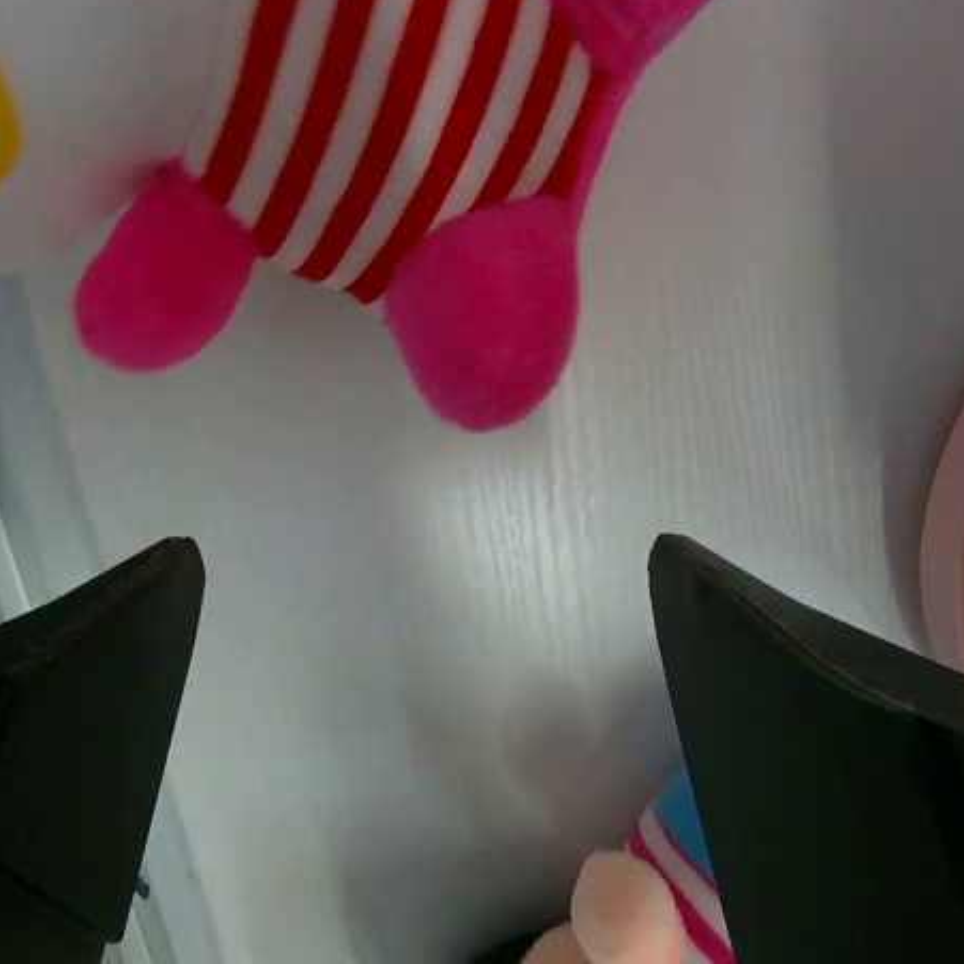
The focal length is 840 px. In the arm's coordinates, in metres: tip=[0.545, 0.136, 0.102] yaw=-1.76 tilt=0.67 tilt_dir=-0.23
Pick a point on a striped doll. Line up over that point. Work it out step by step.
Striped doll: pixel (366, 114)
Spot straight below the gripper: (417, 468)
Error right in the picture ≈ -0.008 m
Error up in the picture ≈ 0.077 m
Picture right, in the arm's axes = (cos(yaw), sin(yaw)) = (cos(-1.76), sin(-1.76)) = (-0.188, -0.982)
Picture up, in the arm's axes = (-sin(yaw), cos(yaw)) = (0.982, -0.188)
Move = error right × picture right + error up × picture up = -0.008 × (-0.188, -0.982) + 0.077 × (0.982, -0.188) = (0.077, -0.007) m
Goal = tip + move = (0.545, 0.136) + (0.077, -0.007) = (0.622, 0.129) m
Length of the move = √(0.077² + (-0.007)²) = 0.077 m
Already lined up (within 0.02 m)? 0.077 ≥ 0.02, so no
